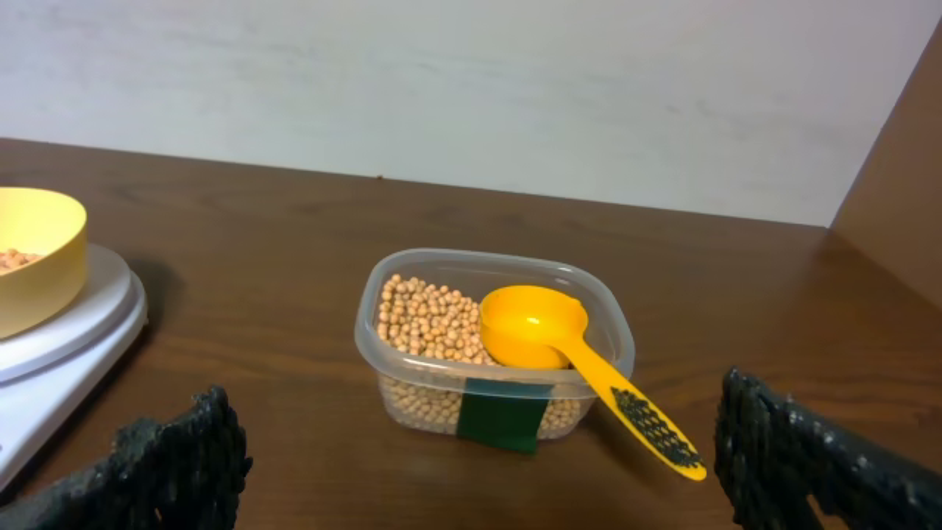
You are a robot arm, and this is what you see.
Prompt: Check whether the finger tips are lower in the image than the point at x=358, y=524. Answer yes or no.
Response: no

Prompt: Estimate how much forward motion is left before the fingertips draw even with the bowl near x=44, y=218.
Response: 21.7 centimetres

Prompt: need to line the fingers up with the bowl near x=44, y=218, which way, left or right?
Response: left

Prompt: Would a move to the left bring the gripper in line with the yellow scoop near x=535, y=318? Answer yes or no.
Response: no

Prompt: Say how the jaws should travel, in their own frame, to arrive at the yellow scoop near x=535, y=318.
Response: right by 4.1 centimetres, down by 8.3 centimetres, forward by 18.2 centimetres

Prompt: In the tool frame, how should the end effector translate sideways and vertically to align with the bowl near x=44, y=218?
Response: left by 27.5 centimetres, down by 3.0 centimetres

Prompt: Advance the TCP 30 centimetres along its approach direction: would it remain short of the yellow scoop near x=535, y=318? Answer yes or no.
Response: no

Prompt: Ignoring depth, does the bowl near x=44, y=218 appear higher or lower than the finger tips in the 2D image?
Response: higher

